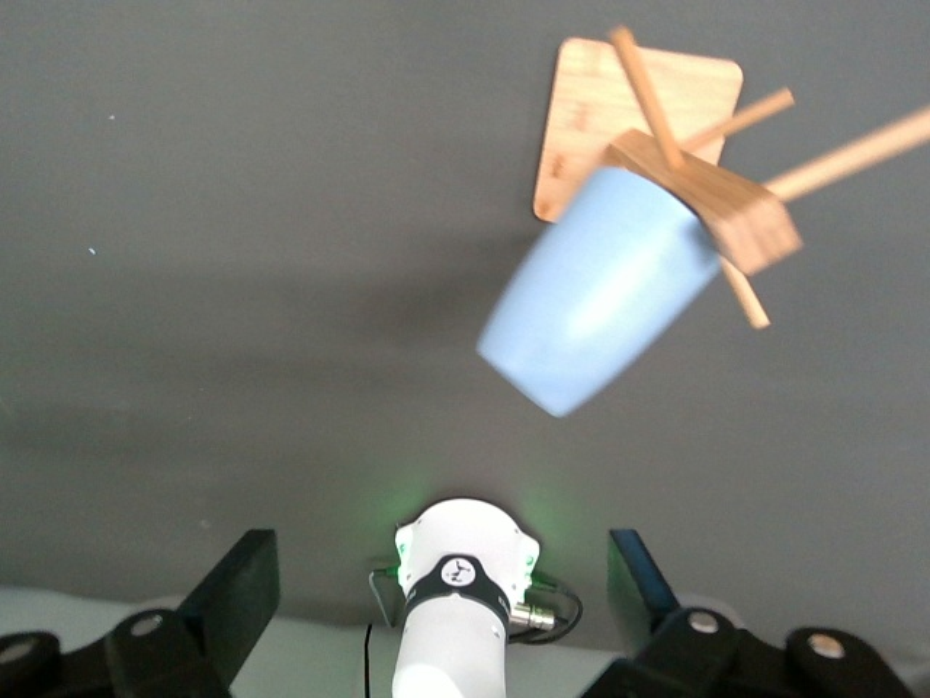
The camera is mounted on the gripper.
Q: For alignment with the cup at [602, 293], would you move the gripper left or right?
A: right
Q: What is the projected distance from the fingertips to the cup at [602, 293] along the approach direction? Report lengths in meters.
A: 0.089m
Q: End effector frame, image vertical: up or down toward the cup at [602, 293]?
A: up
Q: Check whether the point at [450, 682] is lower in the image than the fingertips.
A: yes
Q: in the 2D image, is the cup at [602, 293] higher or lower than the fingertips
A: higher
